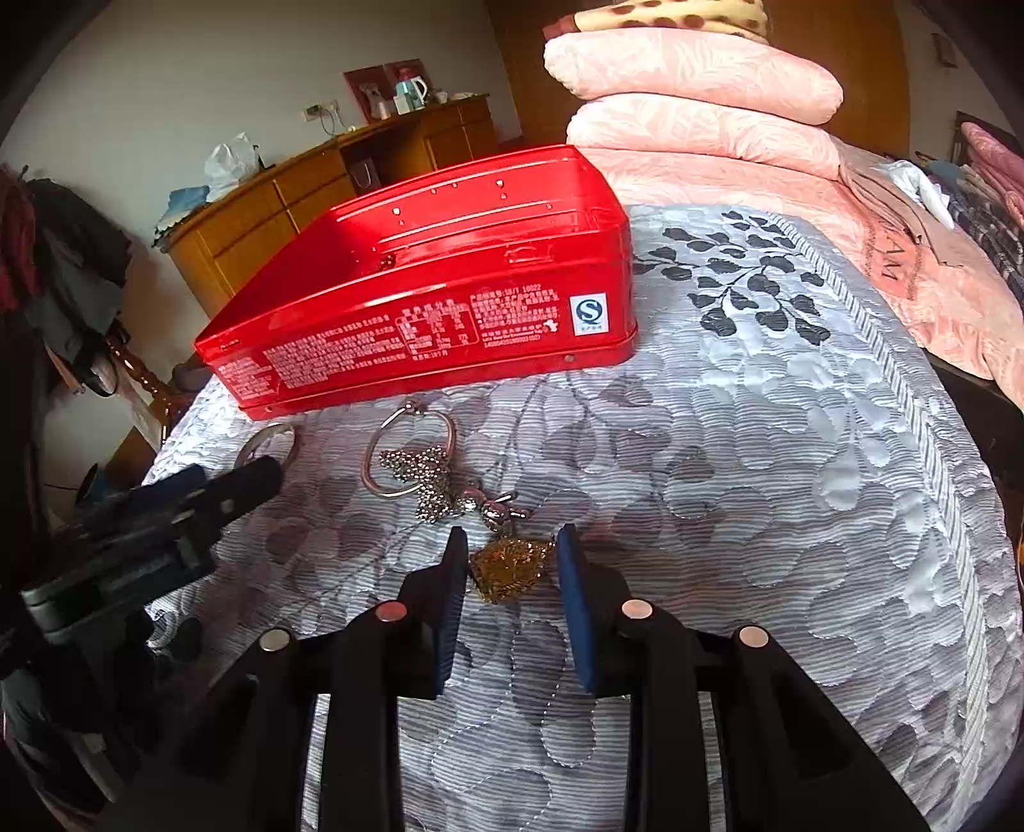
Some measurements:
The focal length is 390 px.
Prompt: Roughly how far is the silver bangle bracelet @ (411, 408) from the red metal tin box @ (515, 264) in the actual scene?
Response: roughly 83 mm

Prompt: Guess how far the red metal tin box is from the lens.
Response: roughly 142 mm

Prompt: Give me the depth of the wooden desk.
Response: roughly 1020 mm

